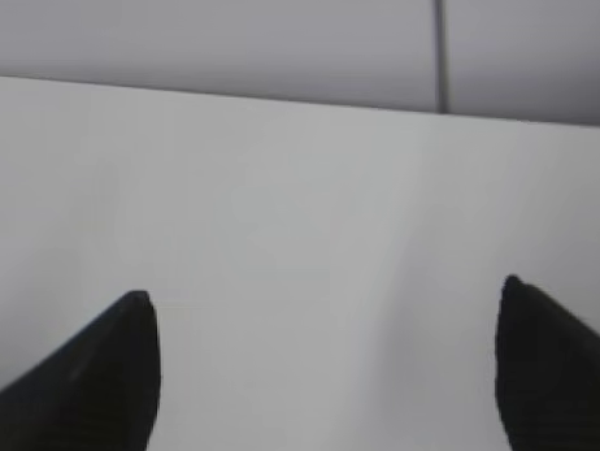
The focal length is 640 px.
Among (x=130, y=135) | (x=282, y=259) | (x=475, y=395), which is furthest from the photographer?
(x=130, y=135)

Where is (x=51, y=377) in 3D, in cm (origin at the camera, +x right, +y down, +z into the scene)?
(-3.3, 2.0, 9.0)

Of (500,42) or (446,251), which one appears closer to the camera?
(446,251)

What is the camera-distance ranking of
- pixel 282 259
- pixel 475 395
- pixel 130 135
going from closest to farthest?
pixel 475 395
pixel 282 259
pixel 130 135

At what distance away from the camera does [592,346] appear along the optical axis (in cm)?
9.2

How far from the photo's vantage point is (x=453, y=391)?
27.8 cm

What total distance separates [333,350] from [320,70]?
208 millimetres

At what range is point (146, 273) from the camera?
0.345m

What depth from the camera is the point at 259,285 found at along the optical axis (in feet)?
1.061

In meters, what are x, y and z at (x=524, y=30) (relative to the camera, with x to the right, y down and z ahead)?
(0.130, -0.113, 0.359)

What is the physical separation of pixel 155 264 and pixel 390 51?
0.641ft

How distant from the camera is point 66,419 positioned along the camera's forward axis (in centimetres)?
8.5

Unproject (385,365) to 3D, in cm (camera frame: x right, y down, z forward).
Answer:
(3.8, 6.3, 28.9)

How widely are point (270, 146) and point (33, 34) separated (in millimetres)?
210

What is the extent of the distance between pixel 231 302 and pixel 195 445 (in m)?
0.067

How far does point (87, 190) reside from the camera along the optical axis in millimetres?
382

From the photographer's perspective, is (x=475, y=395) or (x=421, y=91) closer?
(x=475, y=395)

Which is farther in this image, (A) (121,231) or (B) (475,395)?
(A) (121,231)

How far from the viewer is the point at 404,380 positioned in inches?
11.19

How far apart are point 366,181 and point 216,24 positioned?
0.158 metres

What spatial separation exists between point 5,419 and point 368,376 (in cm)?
22.3

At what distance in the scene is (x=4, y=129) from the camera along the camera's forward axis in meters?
0.426

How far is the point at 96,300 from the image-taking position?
34.6 cm
